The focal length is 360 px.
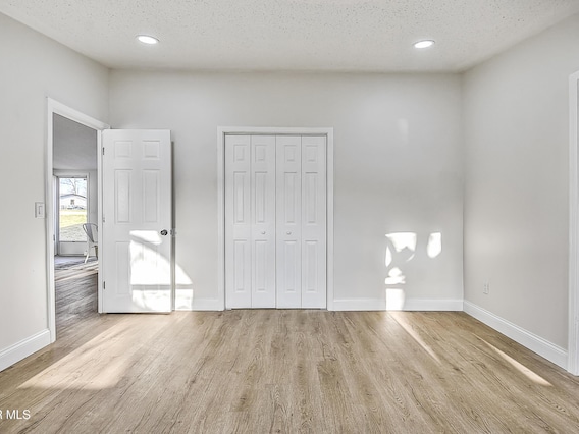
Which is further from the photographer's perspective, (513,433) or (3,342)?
(3,342)

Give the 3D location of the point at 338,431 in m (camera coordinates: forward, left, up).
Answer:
(1.89, -0.26, -1.14)

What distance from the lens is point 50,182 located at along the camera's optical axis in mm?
3279

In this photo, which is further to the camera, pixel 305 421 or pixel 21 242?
pixel 21 242

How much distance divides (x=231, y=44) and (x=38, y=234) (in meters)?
2.40

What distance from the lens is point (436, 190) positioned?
13.4ft

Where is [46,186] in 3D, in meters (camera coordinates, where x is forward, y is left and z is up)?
(3.24, 2.14, 0.27)

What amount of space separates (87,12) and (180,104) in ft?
4.42

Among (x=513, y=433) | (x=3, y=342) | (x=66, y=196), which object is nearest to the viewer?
(x=513, y=433)

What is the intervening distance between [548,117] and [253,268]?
10.5 feet

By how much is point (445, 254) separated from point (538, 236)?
1.25 meters

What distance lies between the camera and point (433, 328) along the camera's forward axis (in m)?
3.51

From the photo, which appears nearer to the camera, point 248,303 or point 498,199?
point 498,199

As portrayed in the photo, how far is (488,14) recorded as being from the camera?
9.12ft

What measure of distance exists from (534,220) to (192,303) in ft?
11.7

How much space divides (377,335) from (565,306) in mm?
1507

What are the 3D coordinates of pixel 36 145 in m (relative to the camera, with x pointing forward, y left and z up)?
(3.12, 2.14, 0.61)

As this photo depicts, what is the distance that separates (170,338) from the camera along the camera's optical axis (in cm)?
331

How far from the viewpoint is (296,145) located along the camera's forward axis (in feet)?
13.7

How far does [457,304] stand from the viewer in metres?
4.11

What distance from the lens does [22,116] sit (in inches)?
117

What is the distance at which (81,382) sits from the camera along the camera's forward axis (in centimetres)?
250

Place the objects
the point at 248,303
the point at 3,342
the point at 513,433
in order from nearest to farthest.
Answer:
1. the point at 513,433
2. the point at 3,342
3. the point at 248,303
